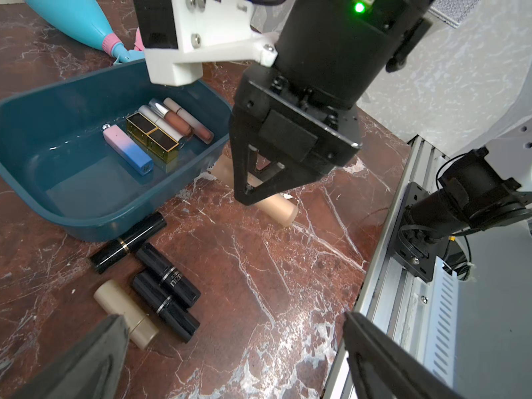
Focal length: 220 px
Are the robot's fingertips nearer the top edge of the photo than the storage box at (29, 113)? No.
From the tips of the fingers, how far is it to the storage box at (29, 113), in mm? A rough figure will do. Approx. 287 millimeters.
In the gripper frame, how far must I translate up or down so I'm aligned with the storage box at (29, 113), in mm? 56 millimeters up.
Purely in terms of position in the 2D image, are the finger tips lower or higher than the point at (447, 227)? Lower.
